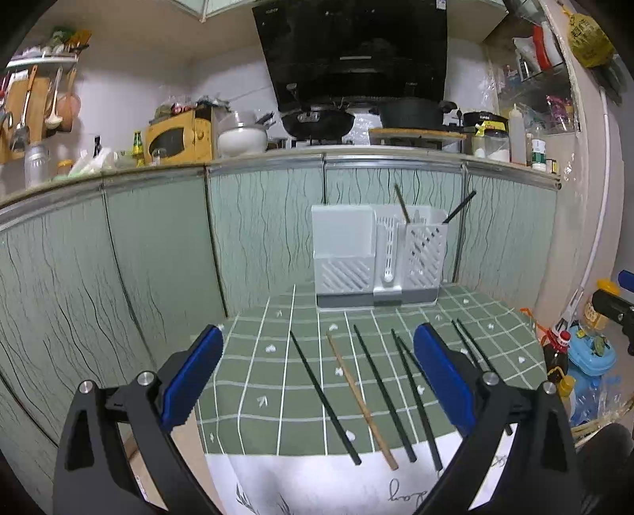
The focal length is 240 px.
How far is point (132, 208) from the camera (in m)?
0.512
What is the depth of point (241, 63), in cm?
111.9
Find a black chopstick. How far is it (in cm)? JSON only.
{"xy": [340, 430], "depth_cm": 21.7}
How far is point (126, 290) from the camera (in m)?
0.507
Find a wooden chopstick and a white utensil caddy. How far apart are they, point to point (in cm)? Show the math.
Wooden chopstick: pixel (384, 446), depth ~ 19.2 cm
White utensil caddy: pixel (373, 258), depth ~ 40.2 cm
Offset in the image plane ~ 19.8 cm
Depth offset = 40.2 - 19.2 = 21.0 cm
Total distance = sqrt(offset in the image plane**2 + depth offset**2) = sqrt(19.8**2 + 21.0**2) = 28.9 cm
